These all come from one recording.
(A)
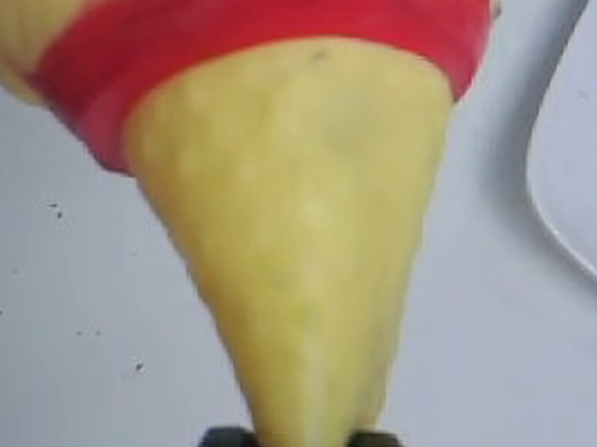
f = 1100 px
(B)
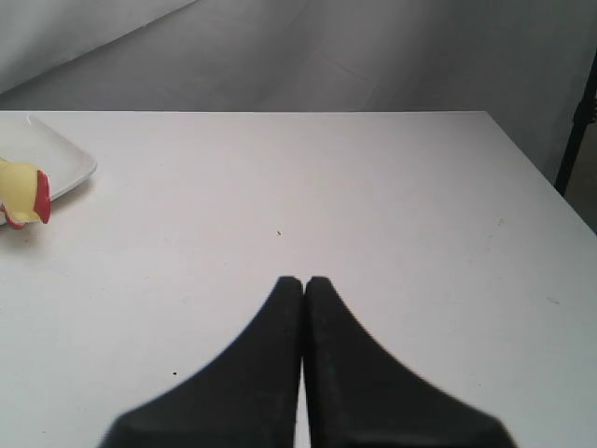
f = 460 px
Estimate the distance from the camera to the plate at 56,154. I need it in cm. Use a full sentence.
The plate at 56,154 lies at roughly 53.2cm from the camera.
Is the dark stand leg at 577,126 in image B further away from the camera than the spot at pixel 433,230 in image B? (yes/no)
Yes.
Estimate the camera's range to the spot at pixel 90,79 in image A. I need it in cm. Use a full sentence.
The z-distance from the camera to the spot at pixel 90,79 in image A is 12.0cm.
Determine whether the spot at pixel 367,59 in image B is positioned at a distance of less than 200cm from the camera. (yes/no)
Yes.
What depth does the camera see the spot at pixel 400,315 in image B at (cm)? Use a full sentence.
From the lens, the spot at pixel 400,315 in image B is about 35.3cm away.
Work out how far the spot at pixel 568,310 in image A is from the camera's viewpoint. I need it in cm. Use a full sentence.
The spot at pixel 568,310 in image A has a depth from the camera of 38.1cm.
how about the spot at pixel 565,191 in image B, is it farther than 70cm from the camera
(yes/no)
Yes.
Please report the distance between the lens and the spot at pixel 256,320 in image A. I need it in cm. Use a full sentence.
The spot at pixel 256,320 in image A sits 11.7cm from the camera.
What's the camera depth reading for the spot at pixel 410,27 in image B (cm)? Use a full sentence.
The range from the camera to the spot at pixel 410,27 in image B is 79.2cm.
